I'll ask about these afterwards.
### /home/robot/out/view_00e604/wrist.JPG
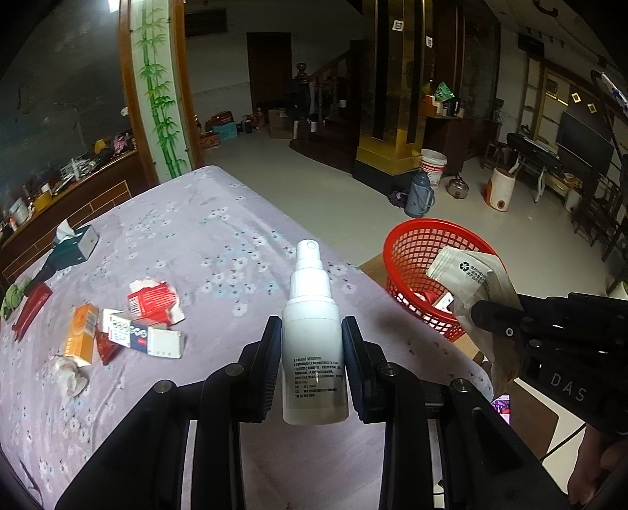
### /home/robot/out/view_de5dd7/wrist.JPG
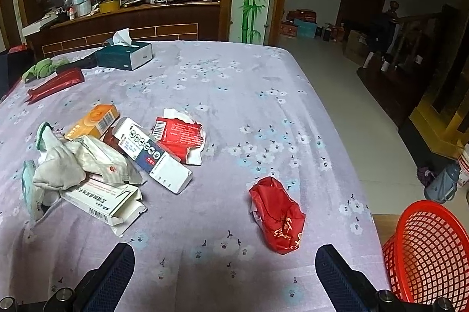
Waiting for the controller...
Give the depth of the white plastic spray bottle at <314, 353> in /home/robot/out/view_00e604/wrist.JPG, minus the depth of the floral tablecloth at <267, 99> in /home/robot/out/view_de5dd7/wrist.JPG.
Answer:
-345 mm
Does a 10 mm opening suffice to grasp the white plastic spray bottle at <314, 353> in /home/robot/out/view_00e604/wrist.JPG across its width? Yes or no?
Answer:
no
